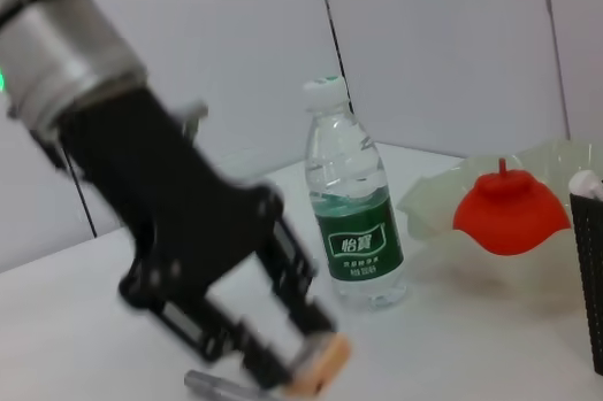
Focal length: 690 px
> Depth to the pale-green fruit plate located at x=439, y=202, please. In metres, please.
0.602 metres
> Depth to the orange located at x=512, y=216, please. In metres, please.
0.516 metres
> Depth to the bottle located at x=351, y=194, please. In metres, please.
0.499 metres
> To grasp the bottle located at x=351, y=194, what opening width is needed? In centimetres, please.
5.8 centimetres
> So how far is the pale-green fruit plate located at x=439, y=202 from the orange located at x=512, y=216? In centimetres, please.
9.4 centimetres
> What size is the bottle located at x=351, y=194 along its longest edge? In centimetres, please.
17.9 centimetres
